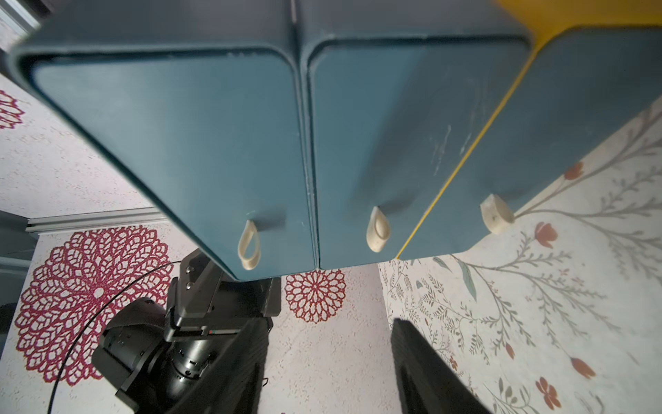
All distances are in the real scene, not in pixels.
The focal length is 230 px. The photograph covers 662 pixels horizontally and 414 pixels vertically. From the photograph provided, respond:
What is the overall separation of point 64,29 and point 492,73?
0.410ft

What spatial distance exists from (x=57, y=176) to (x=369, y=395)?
84.4 cm

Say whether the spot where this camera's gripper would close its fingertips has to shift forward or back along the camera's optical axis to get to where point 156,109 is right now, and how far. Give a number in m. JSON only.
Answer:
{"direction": "back", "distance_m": 0.023}

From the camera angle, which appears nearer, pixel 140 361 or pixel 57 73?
pixel 57 73

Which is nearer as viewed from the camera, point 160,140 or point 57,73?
point 57,73

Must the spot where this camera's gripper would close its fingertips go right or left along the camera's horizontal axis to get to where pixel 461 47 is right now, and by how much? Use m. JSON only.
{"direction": "right", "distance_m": 0.039}

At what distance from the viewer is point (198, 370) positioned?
0.791 feet

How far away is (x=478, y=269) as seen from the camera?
0.223m

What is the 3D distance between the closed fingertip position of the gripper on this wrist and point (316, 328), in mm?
582

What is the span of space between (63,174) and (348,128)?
0.692 meters

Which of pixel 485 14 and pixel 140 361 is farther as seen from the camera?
pixel 140 361

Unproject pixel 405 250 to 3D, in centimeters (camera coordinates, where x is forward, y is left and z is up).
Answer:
(20.4, -6.8, -3.9)

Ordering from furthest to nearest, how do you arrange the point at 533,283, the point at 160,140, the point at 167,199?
1. the point at 533,283
2. the point at 167,199
3. the point at 160,140

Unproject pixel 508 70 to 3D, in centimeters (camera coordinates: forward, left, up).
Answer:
(7.6, -6.0, 4.1)

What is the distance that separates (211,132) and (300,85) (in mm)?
36

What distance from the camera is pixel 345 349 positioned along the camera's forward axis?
600mm

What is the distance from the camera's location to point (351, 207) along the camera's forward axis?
13.5cm

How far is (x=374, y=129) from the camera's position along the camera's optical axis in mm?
89

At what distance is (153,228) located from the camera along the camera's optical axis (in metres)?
0.680

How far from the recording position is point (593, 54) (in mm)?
76

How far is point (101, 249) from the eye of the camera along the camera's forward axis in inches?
25.70

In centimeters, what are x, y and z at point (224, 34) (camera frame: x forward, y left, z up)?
(6.4, 2.9, 4.3)

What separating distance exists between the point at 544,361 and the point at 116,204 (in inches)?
34.24

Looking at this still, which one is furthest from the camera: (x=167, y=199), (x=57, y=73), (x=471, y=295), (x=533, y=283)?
(x=471, y=295)

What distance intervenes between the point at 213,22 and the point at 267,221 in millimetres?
90

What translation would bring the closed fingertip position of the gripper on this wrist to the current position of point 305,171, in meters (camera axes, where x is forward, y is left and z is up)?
(0.010, 0.011, 0.064)

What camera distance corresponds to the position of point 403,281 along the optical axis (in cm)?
41.9
